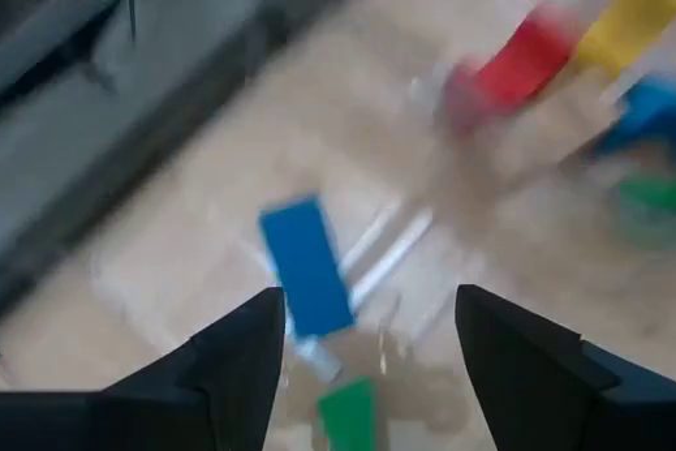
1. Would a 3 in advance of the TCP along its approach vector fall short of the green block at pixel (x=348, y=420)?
no
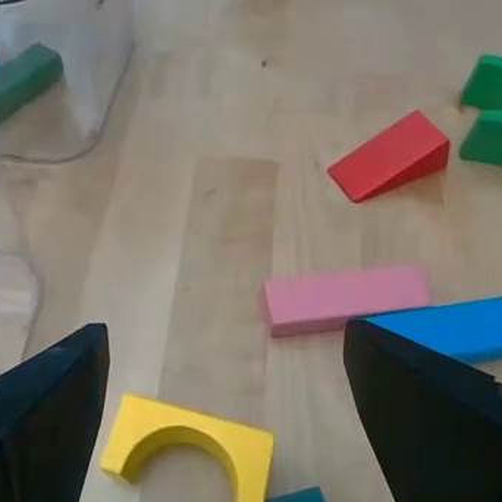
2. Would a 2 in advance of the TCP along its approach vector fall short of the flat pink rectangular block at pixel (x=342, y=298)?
yes
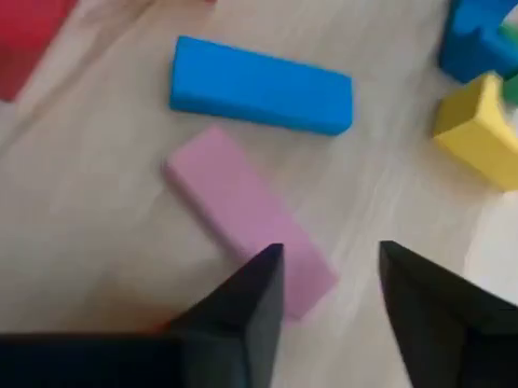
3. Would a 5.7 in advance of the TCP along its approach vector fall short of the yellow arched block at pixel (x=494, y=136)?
no
